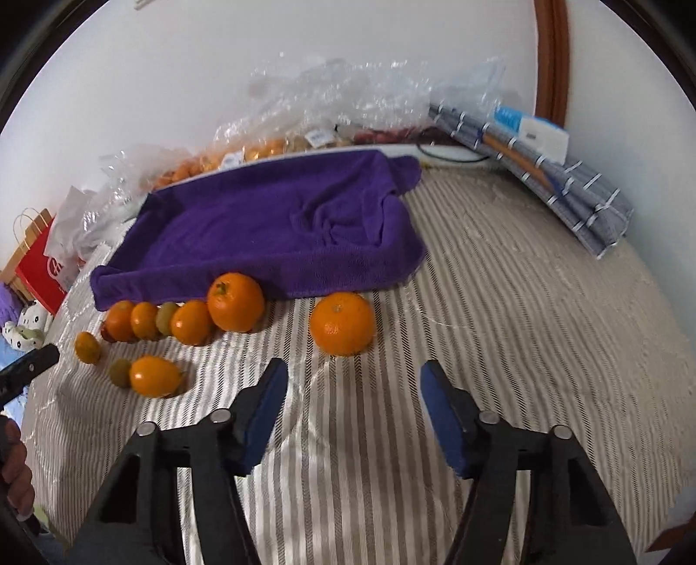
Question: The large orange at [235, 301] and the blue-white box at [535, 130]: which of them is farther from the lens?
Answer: blue-white box

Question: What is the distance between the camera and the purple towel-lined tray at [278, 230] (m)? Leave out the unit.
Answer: 0.252

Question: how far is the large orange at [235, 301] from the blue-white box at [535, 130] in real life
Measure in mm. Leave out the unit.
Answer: 420

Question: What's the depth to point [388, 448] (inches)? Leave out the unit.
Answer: 4.9

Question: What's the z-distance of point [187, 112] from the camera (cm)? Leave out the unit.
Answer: 37.1

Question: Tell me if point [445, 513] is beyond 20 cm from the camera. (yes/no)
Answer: no

